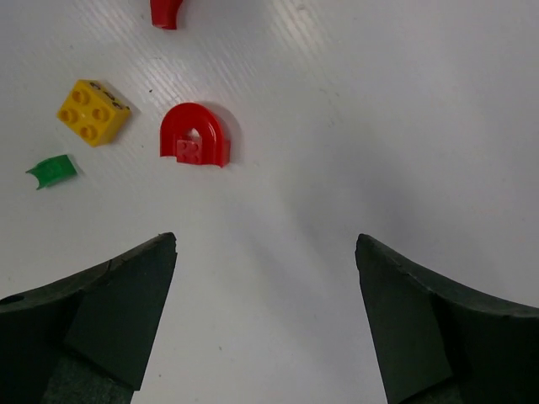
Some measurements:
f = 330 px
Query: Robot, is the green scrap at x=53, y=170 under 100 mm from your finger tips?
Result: No
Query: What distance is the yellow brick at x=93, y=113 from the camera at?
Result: Approximately 212 mm
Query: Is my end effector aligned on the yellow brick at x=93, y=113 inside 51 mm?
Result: No
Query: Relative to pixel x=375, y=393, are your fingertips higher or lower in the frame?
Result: Higher
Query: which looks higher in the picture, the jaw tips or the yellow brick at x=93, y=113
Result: The yellow brick at x=93, y=113
